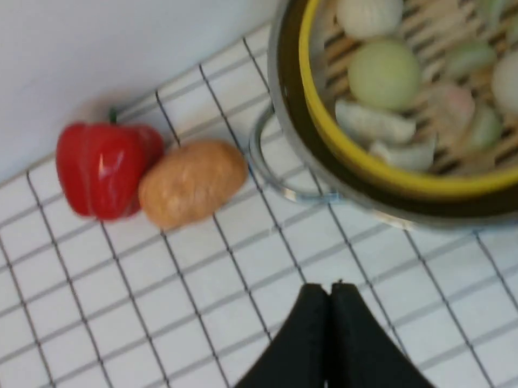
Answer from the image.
Tell me the actual length of the brown potato. Use metres.
0.086 meters
What would you say the width of the glossy red bell pepper is (metres)?
0.069 meters
To grasp the brown potato, what opening width is needed (metres)?
0.055 meters
